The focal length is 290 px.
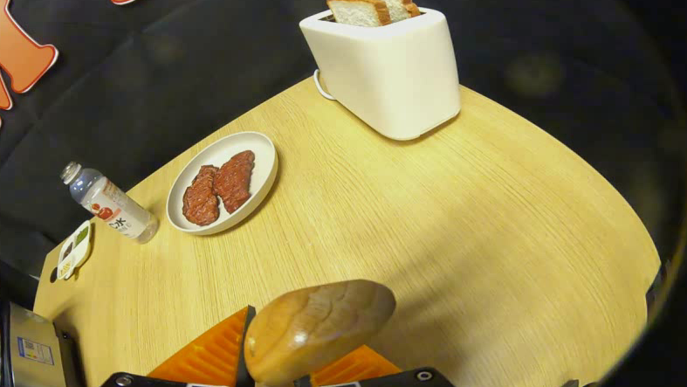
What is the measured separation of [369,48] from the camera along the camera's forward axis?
244mm

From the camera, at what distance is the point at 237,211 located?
0.32m

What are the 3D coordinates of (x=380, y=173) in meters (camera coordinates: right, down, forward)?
(0.045, -0.027, 0.337)

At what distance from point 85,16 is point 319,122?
1.741 ft

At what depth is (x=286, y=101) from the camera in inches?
20.78

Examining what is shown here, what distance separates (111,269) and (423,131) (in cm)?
57.0

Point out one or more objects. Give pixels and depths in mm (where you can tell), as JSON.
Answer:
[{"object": "open cooker", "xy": [30, 357]}, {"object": "wooden spoon", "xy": [319, 323]}, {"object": "small bottle", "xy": [113, 208], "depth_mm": 316}, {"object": "little dish", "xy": [74, 248], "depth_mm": 432}, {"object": "white toaster", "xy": [384, 69], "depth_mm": 260}, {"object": "wooden table", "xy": [449, 218], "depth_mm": 272}]

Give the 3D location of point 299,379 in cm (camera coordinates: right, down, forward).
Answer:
(-1.0, 7.8, 8.2)

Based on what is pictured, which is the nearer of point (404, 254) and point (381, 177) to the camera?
point (404, 254)

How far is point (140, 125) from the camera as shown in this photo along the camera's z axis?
1.586 feet

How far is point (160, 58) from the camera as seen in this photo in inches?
16.10

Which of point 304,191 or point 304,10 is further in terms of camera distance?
point 304,10

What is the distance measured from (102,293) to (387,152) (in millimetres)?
540

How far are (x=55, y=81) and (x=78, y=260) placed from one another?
465 millimetres

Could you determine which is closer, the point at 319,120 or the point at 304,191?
the point at 304,191

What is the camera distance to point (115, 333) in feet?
0.89

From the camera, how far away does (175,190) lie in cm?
41.0

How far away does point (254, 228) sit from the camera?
339mm
